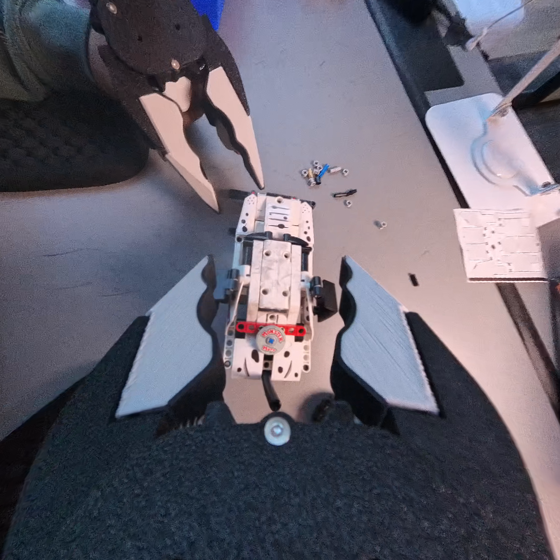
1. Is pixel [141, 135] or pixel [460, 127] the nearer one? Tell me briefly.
The nearer one is pixel [141, 135].
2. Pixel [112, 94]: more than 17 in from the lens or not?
Nope.
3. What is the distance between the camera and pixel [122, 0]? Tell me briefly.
6.2 in from the camera.
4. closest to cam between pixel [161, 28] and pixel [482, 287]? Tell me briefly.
It's pixel [161, 28].
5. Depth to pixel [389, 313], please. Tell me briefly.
The camera is 3.6 in from pixel [389, 313].
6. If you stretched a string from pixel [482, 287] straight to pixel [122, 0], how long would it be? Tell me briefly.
17.9 in
